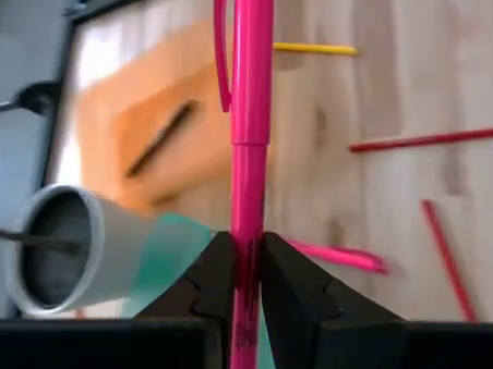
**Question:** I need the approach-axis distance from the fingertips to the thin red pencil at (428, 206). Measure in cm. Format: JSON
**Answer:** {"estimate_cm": 19.8}

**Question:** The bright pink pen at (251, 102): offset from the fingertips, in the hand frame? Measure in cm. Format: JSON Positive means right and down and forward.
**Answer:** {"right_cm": -0.2, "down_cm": -4.5, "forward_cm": -0.2}

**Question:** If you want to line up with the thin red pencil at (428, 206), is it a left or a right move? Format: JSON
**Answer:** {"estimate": "right"}

